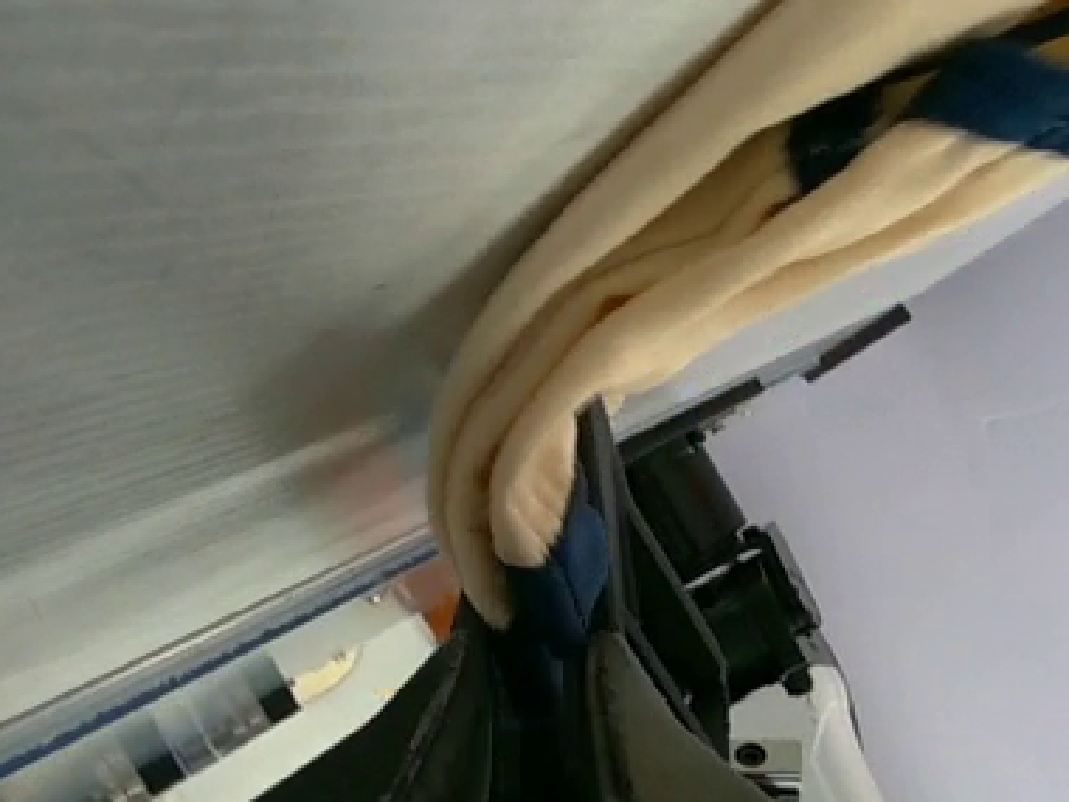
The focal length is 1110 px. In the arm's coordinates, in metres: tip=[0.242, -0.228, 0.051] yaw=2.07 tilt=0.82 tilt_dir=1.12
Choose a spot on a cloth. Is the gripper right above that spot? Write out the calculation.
Cloth: at (1056, 1)
Spot straight below the gripper: (382, 383)
Offset right in the image ~ 0.078 m
Offset up in the image ~ 0.046 m
Image right, in the arm's axes = (cos(yaw), sin(yaw)) = (cos(2.07), sin(2.07)) = (-0.479, 0.878)
Image up, in the arm's axes = (-sin(yaw), cos(yaw)) = (-0.878, -0.479)
Move = offset right * image right + offset up * image up = 0.078 * (-0.479, 0.878) + 0.046 * (-0.878, -0.479) = (-0.078, 0.046) m
Goal = tip + move = (0.242, -0.228) + (-0.078, 0.046) = (0.164, -0.182) m
Length of the move = sqrt((-0.078)**2 + 0.046**2) = 0.091 m
Lined up (within 0.02 m)? 0.091 >= 0.02, so no
